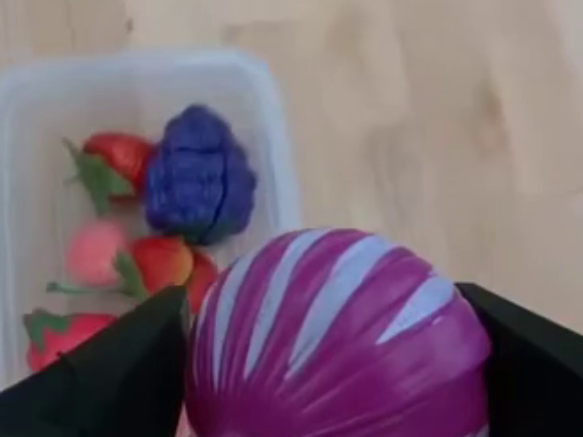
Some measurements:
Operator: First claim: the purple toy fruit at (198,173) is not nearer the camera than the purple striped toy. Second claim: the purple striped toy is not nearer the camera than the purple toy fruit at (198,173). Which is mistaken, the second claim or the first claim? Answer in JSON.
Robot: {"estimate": "the second claim"}
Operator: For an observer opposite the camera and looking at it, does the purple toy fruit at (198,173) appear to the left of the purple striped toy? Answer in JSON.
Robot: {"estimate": "no"}
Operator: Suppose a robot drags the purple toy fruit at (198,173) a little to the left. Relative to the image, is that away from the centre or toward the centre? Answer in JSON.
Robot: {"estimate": "away from the centre"}
